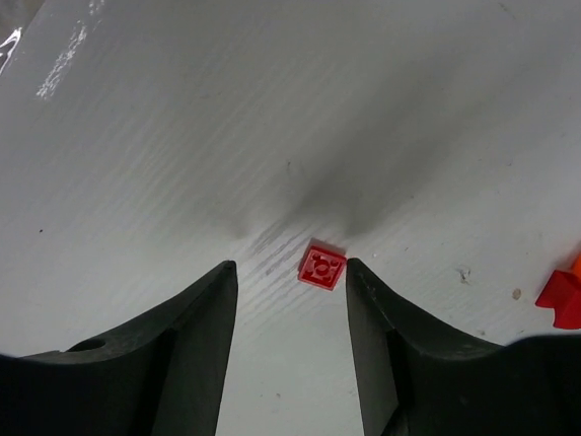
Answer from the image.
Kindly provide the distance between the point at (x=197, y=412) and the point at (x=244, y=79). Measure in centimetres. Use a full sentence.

The point at (x=244, y=79) lies at a distance from the point at (x=197, y=412) of about 10 centimetres.

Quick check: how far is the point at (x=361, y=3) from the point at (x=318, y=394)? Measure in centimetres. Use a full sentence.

The straight-line distance between the point at (x=361, y=3) and the point at (x=318, y=394) is 18 centimetres.

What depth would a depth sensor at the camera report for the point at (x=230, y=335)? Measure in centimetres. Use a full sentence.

The depth of the point at (x=230, y=335) is 14 centimetres.

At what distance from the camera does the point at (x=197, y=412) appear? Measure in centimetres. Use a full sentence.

Measured from the camera, the point at (x=197, y=412) is 10 centimetres away.

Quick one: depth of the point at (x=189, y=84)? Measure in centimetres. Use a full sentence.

Seen from the camera, the point at (x=189, y=84) lies at a depth of 14 centimetres.

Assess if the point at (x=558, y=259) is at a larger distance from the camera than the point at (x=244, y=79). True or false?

True

